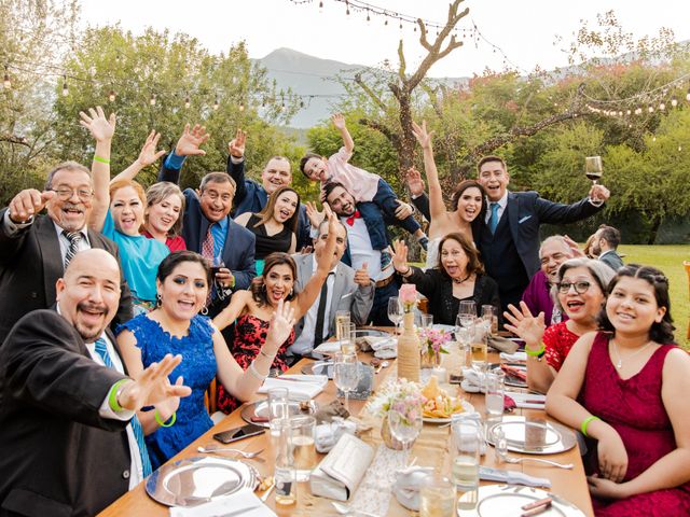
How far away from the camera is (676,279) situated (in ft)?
44.1

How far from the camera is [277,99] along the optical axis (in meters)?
22.5

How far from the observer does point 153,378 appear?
166 cm

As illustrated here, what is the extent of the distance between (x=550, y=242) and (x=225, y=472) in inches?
119

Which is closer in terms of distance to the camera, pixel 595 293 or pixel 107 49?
pixel 595 293

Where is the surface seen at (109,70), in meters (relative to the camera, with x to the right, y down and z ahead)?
(-8.75, -6.98, 19.66)

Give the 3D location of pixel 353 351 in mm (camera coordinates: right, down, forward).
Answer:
(37, 430, 2439)

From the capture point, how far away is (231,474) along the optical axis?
1.72 m

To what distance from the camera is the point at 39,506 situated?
1665 mm

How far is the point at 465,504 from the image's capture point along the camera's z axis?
153cm

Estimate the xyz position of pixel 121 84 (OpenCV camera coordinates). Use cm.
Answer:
(-800, -623, 1894)

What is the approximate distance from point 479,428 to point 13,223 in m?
2.46

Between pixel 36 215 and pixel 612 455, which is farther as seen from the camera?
pixel 36 215

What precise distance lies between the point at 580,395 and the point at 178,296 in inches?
77.9

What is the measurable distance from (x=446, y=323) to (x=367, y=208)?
1.38 metres

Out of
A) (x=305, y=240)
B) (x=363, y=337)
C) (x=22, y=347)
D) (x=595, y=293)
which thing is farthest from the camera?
(x=305, y=240)

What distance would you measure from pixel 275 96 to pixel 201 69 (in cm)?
312

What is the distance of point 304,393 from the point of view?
2.43 metres

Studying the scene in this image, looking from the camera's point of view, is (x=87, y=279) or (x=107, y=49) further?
(x=107, y=49)

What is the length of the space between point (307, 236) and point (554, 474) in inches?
148

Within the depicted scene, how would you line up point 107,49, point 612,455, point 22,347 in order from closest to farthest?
point 22,347 < point 612,455 < point 107,49

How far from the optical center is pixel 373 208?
4910mm

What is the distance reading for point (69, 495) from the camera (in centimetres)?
170
